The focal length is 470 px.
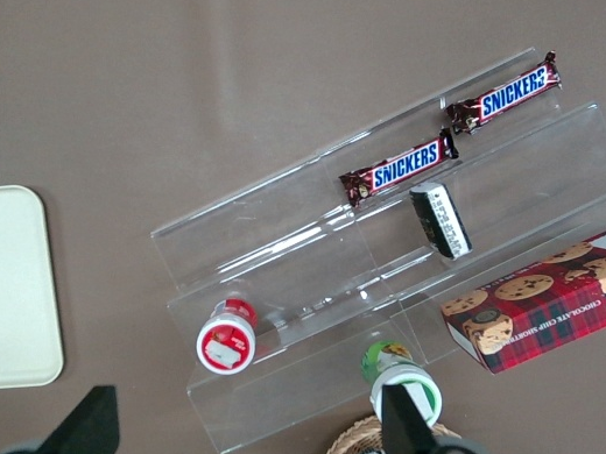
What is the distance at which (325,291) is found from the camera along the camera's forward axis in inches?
22.76

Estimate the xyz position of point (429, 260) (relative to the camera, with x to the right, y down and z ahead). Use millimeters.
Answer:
(157, 41, 581)

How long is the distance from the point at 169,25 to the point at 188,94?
8.3 cm

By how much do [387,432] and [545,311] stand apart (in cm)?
30.3

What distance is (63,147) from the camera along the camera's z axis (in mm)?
554

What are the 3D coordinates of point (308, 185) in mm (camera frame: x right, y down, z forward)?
(6, -50, 568)

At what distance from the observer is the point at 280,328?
1.889 feet

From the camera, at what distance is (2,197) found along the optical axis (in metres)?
0.55

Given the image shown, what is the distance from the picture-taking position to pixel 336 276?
578 mm

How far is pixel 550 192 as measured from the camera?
0.58 meters

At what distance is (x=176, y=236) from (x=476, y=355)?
0.36 metres

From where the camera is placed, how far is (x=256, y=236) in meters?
0.57

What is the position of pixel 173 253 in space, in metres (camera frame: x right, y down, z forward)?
(-0.161, 0.033, 0.568)

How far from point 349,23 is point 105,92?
303 mm

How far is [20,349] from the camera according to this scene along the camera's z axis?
57.3cm

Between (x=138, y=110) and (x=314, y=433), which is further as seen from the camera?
(x=314, y=433)

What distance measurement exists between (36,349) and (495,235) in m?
0.59

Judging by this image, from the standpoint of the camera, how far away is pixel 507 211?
1.911 ft

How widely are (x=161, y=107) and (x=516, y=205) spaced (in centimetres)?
45.0
